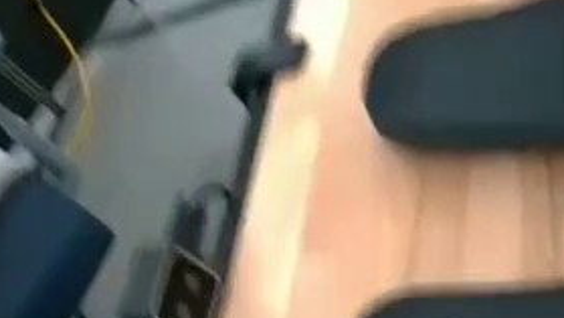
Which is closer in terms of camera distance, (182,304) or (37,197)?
(182,304)

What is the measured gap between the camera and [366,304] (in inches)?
12.63

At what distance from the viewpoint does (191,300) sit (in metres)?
0.343

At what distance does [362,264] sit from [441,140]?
74 millimetres

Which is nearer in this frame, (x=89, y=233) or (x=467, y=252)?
(x=467, y=252)

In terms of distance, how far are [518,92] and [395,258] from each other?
0.322 feet

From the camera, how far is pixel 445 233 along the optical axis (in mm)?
321

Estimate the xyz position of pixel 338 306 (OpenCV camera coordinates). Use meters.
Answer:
(0.029, 0.076, 0.329)

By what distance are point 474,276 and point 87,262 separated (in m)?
0.725

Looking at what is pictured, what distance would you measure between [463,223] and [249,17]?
1.536 metres

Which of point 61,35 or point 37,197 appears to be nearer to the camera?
point 37,197

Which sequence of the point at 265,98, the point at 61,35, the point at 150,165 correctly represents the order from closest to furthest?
the point at 265,98 → the point at 150,165 → the point at 61,35

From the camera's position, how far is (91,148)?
6.044 ft

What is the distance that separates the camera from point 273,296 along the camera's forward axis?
355mm

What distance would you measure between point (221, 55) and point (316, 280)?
4.797 feet

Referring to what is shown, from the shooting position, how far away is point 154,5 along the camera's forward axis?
2.140 meters

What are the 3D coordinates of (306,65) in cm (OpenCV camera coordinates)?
(1.6, -6.2, 45.6)

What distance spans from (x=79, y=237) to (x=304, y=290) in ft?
2.096

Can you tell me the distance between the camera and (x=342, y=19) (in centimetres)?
46.3

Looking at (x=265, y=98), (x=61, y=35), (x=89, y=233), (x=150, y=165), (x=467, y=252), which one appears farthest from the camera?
(x=61, y=35)

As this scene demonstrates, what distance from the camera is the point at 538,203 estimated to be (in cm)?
30.4

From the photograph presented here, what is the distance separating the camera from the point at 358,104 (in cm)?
40.7

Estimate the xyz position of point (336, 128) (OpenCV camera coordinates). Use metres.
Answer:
(0.033, -0.017, 0.405)
